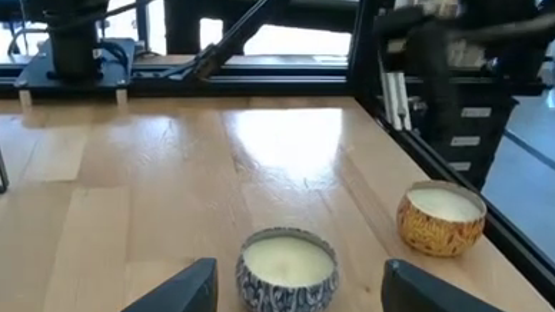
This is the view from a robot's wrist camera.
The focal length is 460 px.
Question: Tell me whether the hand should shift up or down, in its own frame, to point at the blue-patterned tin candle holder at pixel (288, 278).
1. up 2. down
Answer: 2

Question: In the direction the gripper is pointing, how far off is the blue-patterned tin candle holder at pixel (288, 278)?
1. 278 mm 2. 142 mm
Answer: 2

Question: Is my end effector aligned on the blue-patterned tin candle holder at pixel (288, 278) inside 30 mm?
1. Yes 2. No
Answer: 2

